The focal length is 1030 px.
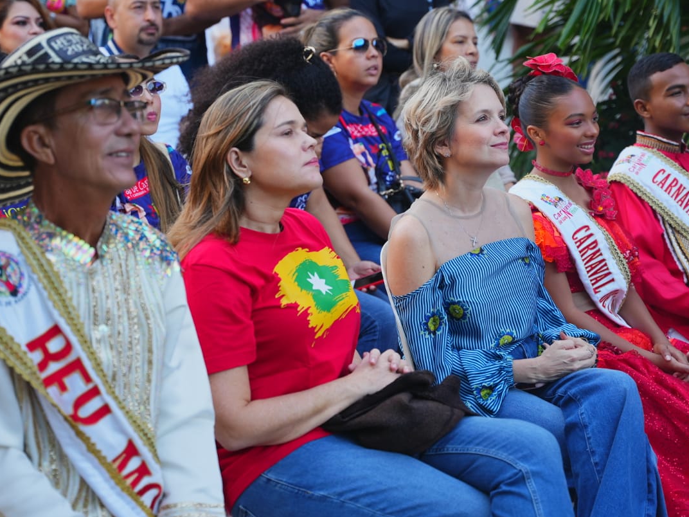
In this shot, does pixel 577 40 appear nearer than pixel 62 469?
No

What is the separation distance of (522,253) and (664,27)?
8.09 feet

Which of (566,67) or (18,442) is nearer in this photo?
(18,442)

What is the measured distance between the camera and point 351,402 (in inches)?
104

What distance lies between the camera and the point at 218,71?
3780mm

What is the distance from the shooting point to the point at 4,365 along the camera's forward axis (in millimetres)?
1932

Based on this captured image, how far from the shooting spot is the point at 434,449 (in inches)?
107

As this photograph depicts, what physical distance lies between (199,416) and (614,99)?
445 cm

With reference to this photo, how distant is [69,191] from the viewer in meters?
2.12

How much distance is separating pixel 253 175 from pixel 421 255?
2.18ft

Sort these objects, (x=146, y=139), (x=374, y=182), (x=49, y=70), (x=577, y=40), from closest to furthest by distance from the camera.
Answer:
1. (x=49, y=70)
2. (x=146, y=139)
3. (x=374, y=182)
4. (x=577, y=40)

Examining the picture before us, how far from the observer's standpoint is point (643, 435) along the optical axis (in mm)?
3018

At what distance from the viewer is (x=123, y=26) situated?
197 inches

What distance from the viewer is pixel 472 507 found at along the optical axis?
8.41ft

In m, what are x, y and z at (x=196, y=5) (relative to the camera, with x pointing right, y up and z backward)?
(-0.83, 1.43, -5.80)

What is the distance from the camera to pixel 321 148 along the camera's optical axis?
445 cm

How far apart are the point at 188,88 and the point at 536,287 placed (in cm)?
248

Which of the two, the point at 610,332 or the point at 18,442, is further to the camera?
the point at 610,332

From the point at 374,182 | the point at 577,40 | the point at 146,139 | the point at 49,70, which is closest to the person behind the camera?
the point at 49,70

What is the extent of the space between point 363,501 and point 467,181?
1335 mm

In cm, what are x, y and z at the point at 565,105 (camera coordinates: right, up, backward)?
(84, 58, -391)

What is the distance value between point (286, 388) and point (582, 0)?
342cm

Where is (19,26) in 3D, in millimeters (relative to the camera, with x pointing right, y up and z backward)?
(-1470, 1049, -4673)
